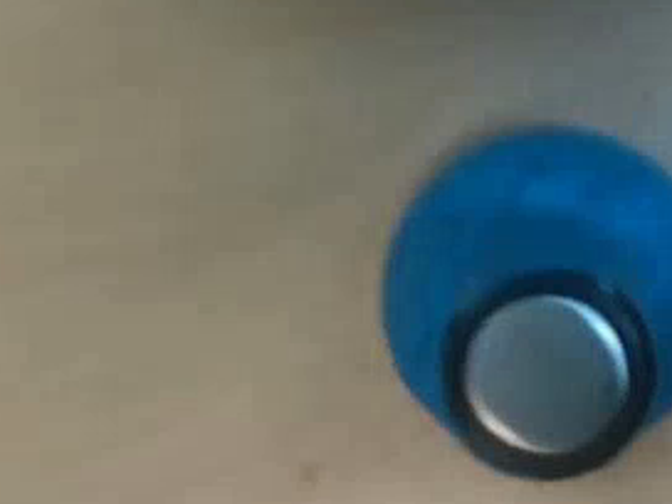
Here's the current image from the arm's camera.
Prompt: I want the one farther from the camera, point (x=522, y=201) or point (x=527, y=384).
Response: Point (x=522, y=201) is farther.

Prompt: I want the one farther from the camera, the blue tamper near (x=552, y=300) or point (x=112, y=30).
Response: Point (x=112, y=30) is farther.

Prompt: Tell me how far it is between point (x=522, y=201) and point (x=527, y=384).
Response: About 0.053 m.

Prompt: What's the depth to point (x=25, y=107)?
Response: Its depth is about 0.246 m.

